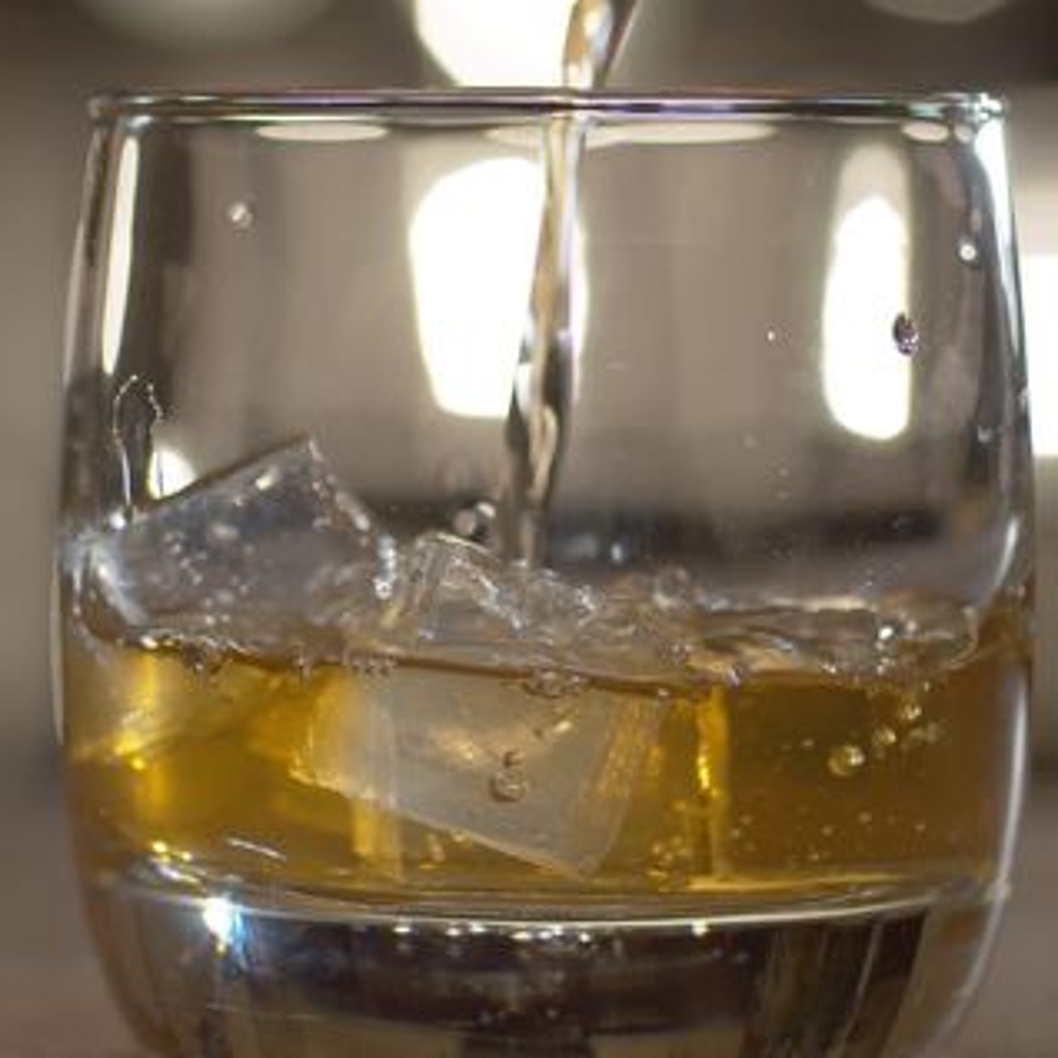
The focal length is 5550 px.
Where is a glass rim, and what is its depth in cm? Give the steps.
Location: (540, 108)
Opposite edges: (88, 101), (999, 108)
Apparent size = sqrt((999 - 88)^2 + (108 - 101)^2) = 911 px
Physical size ≈ 8.0 cm
Distance from the camera = focal length * physical size / apparent size = 5550 * 8.0 / 911 = 48.7 cm
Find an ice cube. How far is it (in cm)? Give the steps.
Location: (504, 703)
Opposite edges: (331, 700), (663, 710)
Apparent size = sqrt((663 - 331)^2 + (710 - 700)^2) = 332 px
Physical size ≈ 2.9 cm
Distance from the camera = focal length * physical size / apparent size = 5550 * 2.9 / 332 = 48.5 cm
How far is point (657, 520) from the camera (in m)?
0.483
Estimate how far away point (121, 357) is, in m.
0.497
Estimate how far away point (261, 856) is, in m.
0.478
